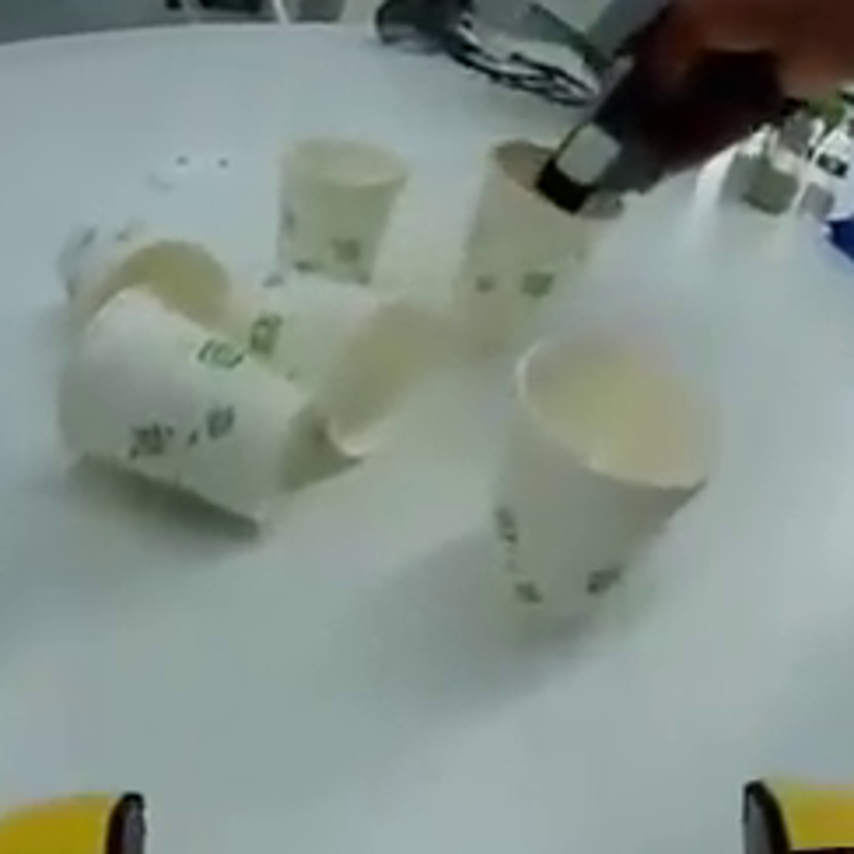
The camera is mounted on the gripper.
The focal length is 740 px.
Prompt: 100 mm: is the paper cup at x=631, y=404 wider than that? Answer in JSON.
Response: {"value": false}

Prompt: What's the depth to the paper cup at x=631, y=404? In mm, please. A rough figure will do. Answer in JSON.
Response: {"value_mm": 257}

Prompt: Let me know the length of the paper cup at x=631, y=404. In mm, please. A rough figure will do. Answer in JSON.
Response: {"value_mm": 98}

